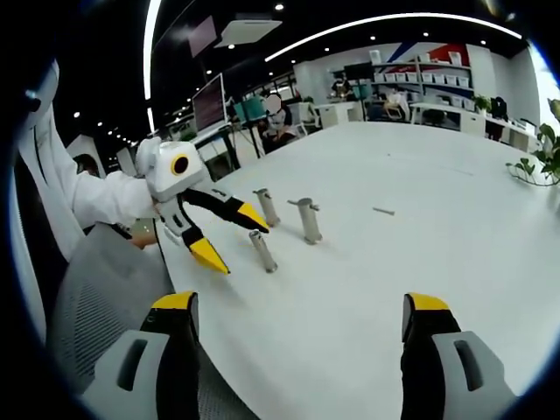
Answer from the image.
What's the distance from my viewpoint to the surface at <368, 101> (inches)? roughly 135.1 in
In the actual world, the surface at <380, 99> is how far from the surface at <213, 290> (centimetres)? roughly 564.3 cm
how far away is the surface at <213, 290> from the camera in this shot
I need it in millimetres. roughly 227 mm
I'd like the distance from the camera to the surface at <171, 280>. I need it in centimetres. roughly 26.8 cm
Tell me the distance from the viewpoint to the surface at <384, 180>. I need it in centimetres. roughly 35.4 cm
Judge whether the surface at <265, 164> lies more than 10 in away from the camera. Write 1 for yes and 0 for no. 1
